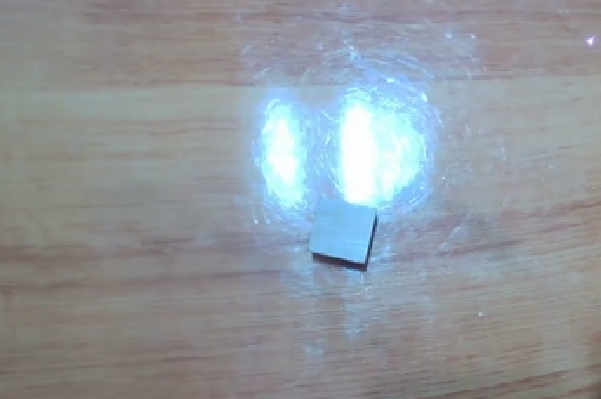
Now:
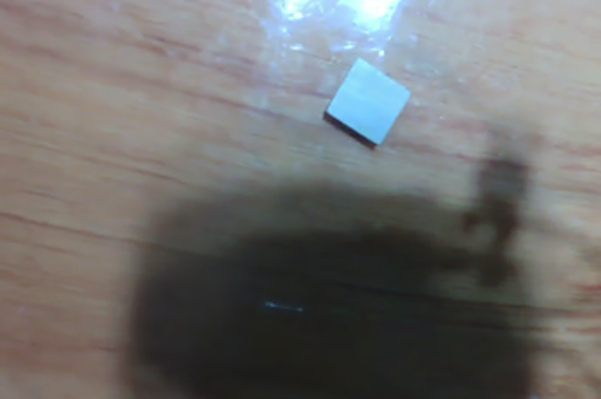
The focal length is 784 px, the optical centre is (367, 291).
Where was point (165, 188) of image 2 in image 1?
[194, 368]
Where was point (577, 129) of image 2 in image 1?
[544, 193]
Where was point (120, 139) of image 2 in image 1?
[144, 338]
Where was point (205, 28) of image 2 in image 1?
[190, 220]
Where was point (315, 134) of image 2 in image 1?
[310, 276]
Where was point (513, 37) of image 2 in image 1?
[455, 136]
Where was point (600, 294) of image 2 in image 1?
out of view
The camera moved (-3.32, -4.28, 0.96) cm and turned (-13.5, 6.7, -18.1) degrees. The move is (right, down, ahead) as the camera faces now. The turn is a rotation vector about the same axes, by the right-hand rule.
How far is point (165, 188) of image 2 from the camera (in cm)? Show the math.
In image 1: (194, 368)
Lens distortion: small
With the camera's turn undone = (194, 368) rotated by (13.5, -6.7, 18.1) degrees = (107, 109)
Shift in y = 109 - 188 = -79 px
Pixels from centre = 109 - 291 = -182 px
Depth = (focal length · move down - pixels from centre · move ahead) / shift = (784 · (-4.28) - (-182) · 0.96) / (-79) = (-3355.52 - (-174.72)) / (-79) = -3180.8 / (-79) = 40.3 cm
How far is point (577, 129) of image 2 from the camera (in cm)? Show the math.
In image 1: (544, 193)
Lens distortion: small
With the camera's turn undone = (544, 193) rotated by (13.5, -6.7, 18.1) degrees = (509, 52)
Shift in y = 52 - 129 = -77 px
Pixels from centre = 52 - 291 = -239 px
Depth = (focal length · move down - pixels from centre · move ahead) / shift = (784 · (-4.28) - (-239) · 0.96) / (-77) = (-3355.52 - (-229.44)) / (-77) = -3126.08 / (-77) = 40.6 cm
